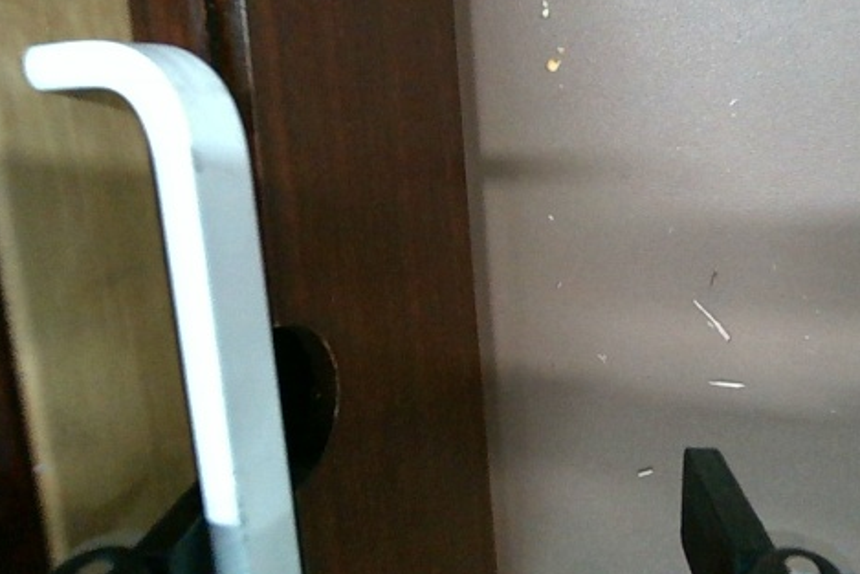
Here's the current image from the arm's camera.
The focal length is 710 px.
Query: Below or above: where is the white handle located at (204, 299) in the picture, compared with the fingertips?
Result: above
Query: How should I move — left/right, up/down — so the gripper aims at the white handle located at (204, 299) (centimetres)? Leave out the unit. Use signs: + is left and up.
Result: 3.8, 5.1
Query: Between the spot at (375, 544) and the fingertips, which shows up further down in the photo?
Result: the spot at (375, 544)
